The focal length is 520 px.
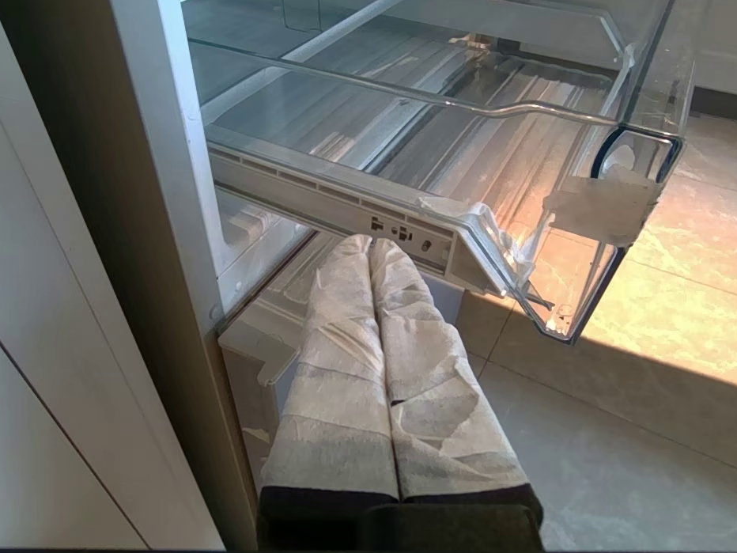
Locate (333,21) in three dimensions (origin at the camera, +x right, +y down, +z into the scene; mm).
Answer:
(-41, -286, 578)

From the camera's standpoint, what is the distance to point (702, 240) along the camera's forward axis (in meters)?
1.76

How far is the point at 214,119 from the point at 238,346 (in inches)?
7.66

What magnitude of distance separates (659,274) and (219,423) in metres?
1.58

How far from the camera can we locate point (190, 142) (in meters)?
0.27

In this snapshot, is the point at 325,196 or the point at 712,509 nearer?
the point at 325,196

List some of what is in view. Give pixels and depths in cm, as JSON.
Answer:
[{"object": "fridge drawer", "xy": [638, 126], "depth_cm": 22.7}]

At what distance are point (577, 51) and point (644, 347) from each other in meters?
1.05

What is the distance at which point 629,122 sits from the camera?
0.23 m

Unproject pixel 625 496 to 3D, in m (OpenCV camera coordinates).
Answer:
(0.550, 0.475, 1.147)

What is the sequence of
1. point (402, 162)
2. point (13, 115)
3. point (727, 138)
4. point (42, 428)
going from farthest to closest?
point (727, 138) > point (402, 162) > point (42, 428) > point (13, 115)

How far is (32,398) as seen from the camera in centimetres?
26.0

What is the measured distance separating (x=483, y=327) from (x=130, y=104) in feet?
4.29

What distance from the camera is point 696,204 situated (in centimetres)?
189.6

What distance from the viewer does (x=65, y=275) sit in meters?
0.25

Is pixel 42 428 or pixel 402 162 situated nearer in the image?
pixel 42 428

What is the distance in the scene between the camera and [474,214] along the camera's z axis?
0.30 metres

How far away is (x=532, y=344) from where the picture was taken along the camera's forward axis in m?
1.41
